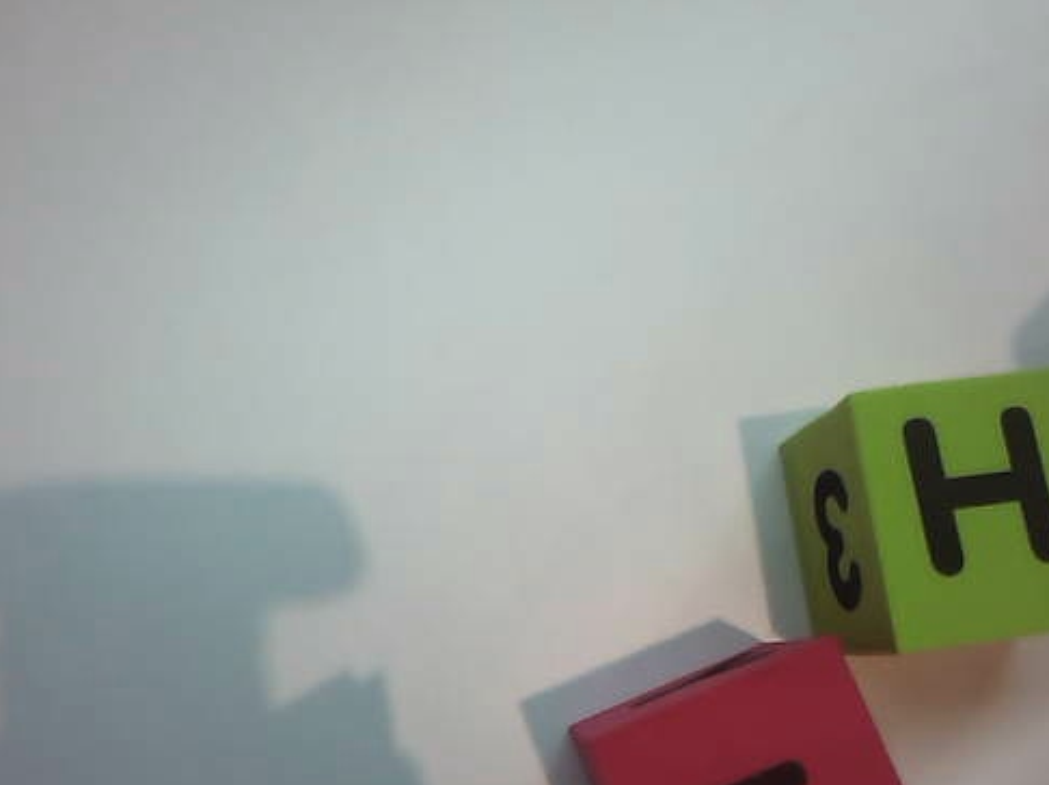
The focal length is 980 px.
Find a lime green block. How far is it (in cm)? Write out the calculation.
Location: (959, 520)
Edges: (940, 382), (978, 638)
Apparent size = sqrt((978 - 940)^2 + (638 - 382)^2) = 259 px
Actual size: about 4.9 cm
Depth = focal length * actual size / apparent size = 980 * 4.9 / 259 = 18.5 cm
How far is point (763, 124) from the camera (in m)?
0.26
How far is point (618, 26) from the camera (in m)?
0.26
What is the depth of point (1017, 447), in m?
0.19
